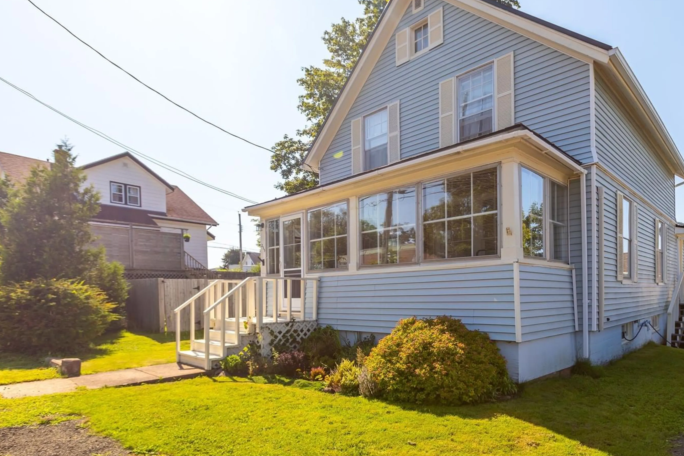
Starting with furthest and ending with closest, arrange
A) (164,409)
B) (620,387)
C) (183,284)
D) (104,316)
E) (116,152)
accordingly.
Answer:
(116,152) → (183,284) → (104,316) → (620,387) → (164,409)

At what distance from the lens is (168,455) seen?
4124 millimetres

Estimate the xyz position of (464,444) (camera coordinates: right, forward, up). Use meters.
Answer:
(1.21, 4.18, -2.13)

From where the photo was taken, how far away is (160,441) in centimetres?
446

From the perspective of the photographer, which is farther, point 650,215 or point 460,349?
point 650,215

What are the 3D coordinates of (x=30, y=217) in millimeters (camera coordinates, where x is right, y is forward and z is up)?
(-7504, 10563, 252)

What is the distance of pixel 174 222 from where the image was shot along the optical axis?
24.5 metres

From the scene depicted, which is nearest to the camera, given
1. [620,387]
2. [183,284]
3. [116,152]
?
[620,387]

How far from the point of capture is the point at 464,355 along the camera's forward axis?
566 cm

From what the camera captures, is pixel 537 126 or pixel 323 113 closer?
pixel 537 126

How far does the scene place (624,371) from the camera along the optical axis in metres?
7.63

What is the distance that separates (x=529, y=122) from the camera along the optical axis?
856 centimetres

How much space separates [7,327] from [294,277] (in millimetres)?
6198

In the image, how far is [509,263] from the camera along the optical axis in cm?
619

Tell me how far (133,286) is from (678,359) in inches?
597

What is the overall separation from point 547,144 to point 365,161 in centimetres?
605

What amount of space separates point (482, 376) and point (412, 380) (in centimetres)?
92

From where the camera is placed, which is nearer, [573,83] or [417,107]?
[573,83]

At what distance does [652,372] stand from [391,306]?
495 centimetres

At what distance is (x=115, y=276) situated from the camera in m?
12.5

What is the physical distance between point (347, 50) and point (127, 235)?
1360 centimetres

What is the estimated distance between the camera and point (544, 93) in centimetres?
842

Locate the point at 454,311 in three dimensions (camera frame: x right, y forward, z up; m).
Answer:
(1.82, 6.86, -1.34)
